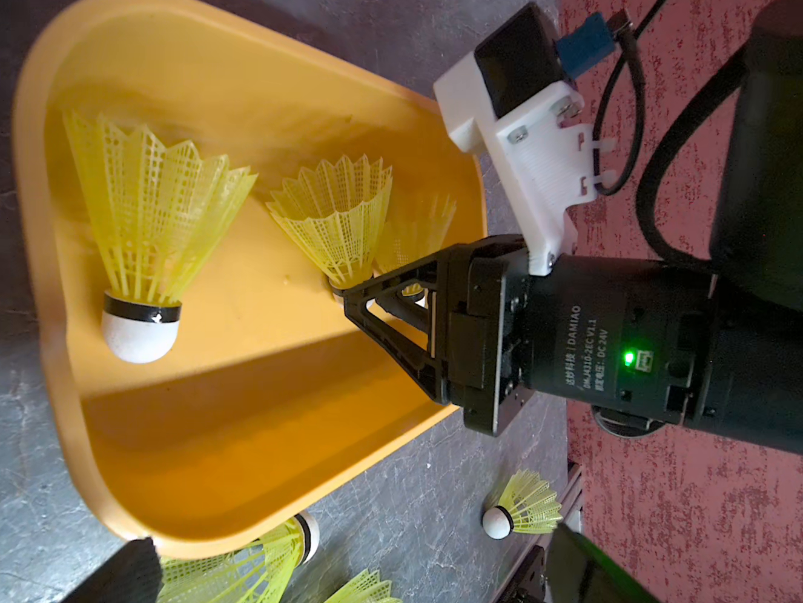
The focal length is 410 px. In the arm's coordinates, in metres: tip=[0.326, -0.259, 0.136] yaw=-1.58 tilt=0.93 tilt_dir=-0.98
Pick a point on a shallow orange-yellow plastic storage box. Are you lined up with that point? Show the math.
Shallow orange-yellow plastic storage box: pixel (208, 439)
Spot straight below the gripper: (143, 449)
Gap right in the picture ≈ 0.027 m
Gap up in the picture ≈ 0.000 m
Picture right, in the arm's axes = (cos(yaw), sin(yaw)) = (cos(-1.58), sin(-1.58)) = (-0.009, -1.000)
Picture up, in the arm's axes = (-sin(yaw), cos(yaw)) = (1.000, -0.009)
Move = gap right × picture right + gap up × picture up = 0.027 × (-0.009, -1.000) + 0.000 × (1.000, -0.009) = (0.000, -0.027) m
Target = tip + move = (0.326, -0.259) + (0.000, -0.027) = (0.326, -0.286) m
Distance to move = √(0.000² + (-0.027)²) = 0.027 m
Lined up (within 0.02 m)? 0.027 ≥ 0.02, so no
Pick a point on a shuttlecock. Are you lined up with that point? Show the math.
Shuttlecock: pixel (527, 510)
Spot straight below the gripper: (143, 449)
Gap right in the picture ≈ 0.362 m
Gap up in the picture ≈ -0.130 m
Picture right, in the arm's axes = (cos(yaw), sin(yaw)) = (cos(-1.58), sin(-1.58)) = (-0.009, -1.000)
Picture up, in the arm's axes = (-sin(yaw), cos(yaw)) = (1.000, -0.009)
Move = gap right × picture right + gap up × picture up = 0.362 × (-0.009, -1.000) + (-0.130) × (1.000, -0.009) = (-0.133, -0.361) m
Target = tip + move = (0.326, -0.259) + (-0.133, -0.361) = (0.193, -0.620) m
Distance to move = √((-0.133)² + (-0.361)²) = 0.385 m
Lined up (within 0.02 m)? 0.385 ≥ 0.02, so no
